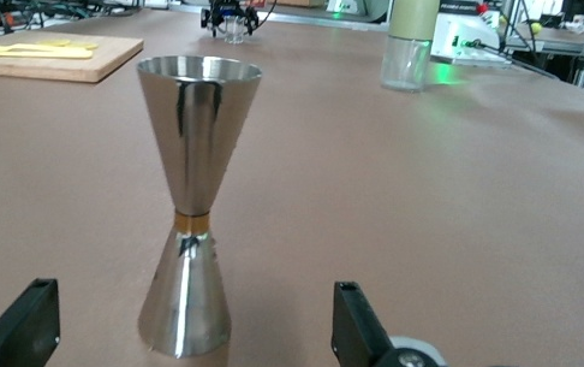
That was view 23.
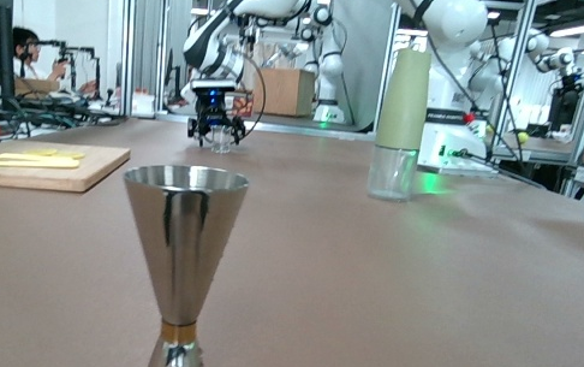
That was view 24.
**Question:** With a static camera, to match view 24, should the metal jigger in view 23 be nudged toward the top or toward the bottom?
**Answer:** Toward the bottom.

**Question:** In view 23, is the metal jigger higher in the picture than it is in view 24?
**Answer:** Yes.

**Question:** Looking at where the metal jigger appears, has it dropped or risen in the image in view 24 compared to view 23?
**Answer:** Dropped.

